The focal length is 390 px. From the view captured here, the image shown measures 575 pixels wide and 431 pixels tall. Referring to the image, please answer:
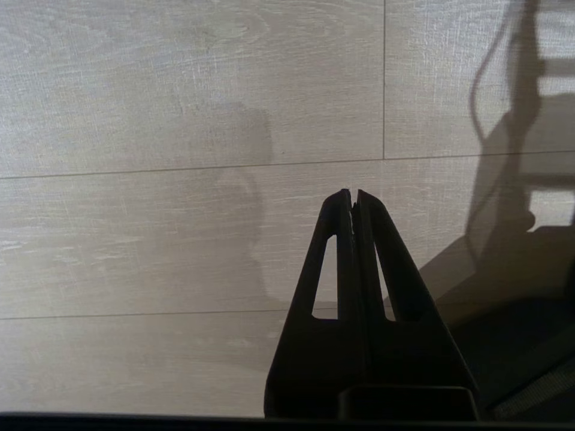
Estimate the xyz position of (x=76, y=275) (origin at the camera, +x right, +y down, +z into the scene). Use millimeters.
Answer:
(-273, 78, 525)

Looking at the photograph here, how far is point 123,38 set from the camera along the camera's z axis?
1.337 ft

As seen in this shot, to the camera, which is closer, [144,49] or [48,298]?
[144,49]

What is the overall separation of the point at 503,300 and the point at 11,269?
641 millimetres

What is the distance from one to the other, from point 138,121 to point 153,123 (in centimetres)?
1.6

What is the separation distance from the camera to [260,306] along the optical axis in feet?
1.70

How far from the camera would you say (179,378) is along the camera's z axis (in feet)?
1.90

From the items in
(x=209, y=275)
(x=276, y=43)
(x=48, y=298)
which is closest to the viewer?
(x=276, y=43)

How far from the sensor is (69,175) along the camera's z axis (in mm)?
471

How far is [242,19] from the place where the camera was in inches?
15.31

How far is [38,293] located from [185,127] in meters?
0.32

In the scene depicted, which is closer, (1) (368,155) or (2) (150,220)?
(1) (368,155)

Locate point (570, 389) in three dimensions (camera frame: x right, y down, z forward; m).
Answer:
(0.206, 0.127, 0.264)

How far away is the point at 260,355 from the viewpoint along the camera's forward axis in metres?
0.55

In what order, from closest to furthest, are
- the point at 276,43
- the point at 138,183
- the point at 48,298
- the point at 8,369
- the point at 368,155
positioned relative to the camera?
the point at 276,43
the point at 368,155
the point at 138,183
the point at 48,298
the point at 8,369

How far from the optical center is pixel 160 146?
0.45m

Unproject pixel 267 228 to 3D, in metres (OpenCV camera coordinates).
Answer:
(-0.023, 0.015, 0.474)

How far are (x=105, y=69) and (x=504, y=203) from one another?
463 millimetres

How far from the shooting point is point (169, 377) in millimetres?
580

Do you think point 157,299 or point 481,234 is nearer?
point 481,234

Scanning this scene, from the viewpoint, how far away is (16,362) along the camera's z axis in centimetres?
59.5

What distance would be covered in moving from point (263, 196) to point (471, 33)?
276 mm

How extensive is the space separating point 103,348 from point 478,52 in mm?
606
